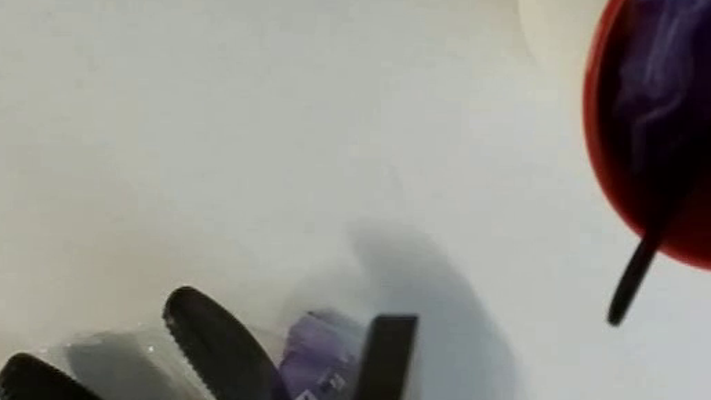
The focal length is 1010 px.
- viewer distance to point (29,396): 32 centimetres
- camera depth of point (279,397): 32 centimetres
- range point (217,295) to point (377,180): 6 centimetres
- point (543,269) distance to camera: 34 centimetres
